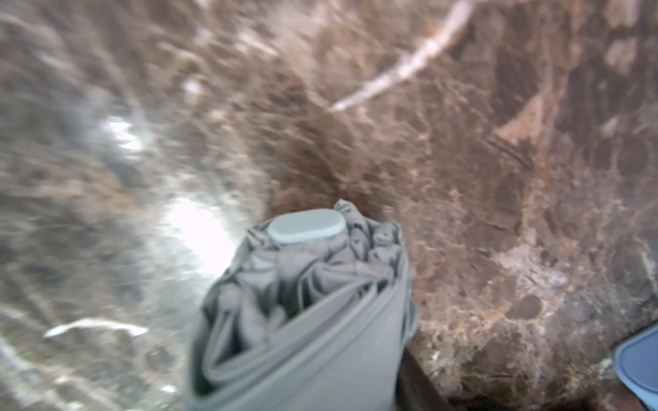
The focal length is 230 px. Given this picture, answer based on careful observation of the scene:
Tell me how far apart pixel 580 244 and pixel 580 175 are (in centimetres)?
3.1

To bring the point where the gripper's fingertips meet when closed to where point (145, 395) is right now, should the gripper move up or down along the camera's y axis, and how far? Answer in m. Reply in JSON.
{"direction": "down", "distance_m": 0.042}

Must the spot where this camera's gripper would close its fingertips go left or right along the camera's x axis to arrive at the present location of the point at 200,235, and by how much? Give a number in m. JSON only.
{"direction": "left", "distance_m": 0.044}

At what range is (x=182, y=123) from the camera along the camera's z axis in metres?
0.068

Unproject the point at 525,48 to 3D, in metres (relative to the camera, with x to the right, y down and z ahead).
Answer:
(0.058, -0.041, 0.065)

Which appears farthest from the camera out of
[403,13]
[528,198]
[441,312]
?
[441,312]

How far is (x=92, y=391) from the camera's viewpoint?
116 mm

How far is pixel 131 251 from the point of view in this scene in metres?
0.085

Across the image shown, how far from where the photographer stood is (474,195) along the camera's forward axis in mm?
82

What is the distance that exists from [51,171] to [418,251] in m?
0.127

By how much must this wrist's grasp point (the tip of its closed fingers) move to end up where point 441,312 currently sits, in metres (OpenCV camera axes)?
(0.054, -0.005, 0.009)

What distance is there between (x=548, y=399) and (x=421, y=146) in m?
0.177

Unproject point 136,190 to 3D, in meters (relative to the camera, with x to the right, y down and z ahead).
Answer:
(-0.061, -0.005, 0.076)

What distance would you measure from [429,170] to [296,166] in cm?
4.5

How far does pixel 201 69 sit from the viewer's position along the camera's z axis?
0.063m

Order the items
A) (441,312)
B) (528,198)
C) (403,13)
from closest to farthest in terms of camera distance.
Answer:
(403,13)
(528,198)
(441,312)

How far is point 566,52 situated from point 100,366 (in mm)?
212

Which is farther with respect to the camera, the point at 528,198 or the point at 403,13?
the point at 528,198

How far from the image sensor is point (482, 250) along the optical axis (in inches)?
3.62

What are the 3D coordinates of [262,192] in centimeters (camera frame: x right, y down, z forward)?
(-2.0, -0.4, 7.8)

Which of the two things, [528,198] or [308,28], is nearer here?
[308,28]

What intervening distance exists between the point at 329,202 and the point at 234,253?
39 millimetres

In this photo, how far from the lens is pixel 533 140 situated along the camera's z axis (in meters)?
0.075

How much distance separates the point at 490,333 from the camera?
4.41 inches

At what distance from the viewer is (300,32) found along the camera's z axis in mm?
61

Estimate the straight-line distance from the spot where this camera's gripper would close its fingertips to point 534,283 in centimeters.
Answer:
9.5

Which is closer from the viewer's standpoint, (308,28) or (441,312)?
(308,28)
